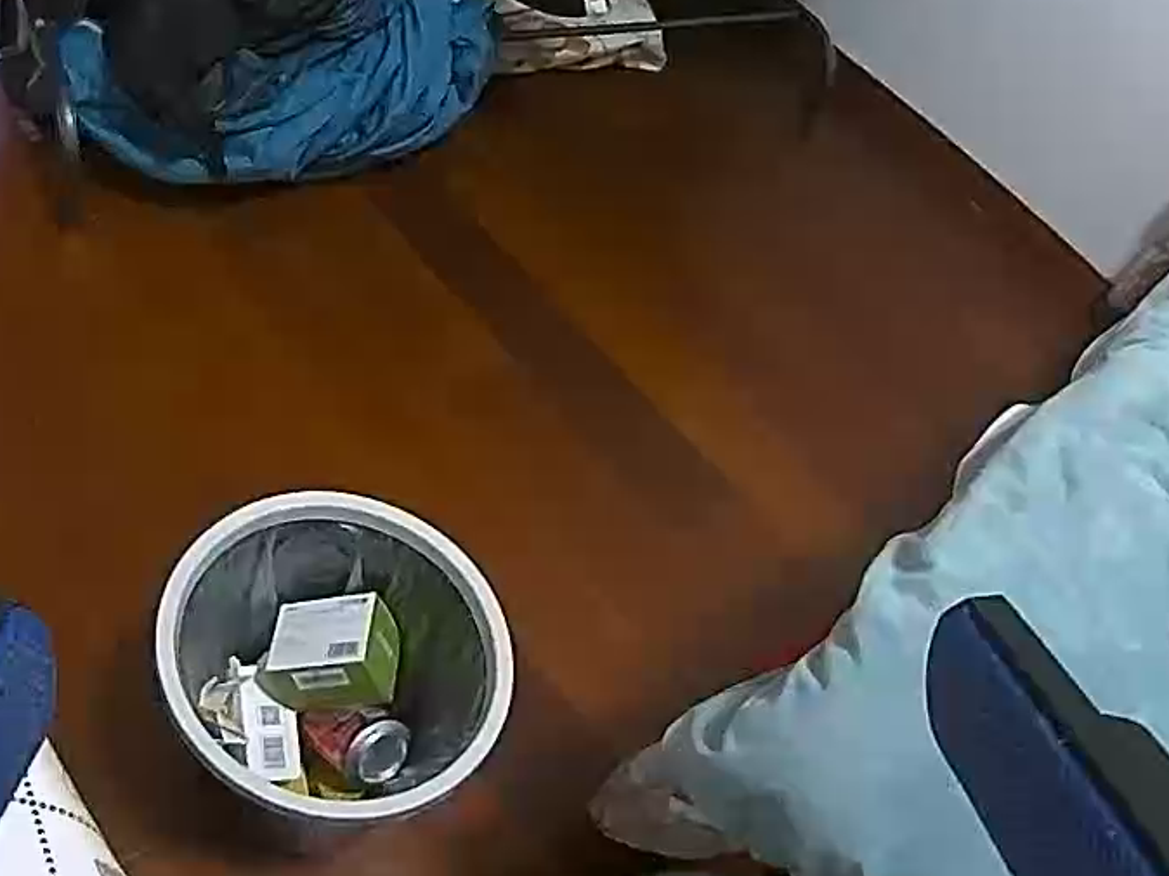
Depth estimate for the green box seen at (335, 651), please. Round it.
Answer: Depth: 77 centimetres.
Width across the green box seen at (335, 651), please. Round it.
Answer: roughly 10 centimetres
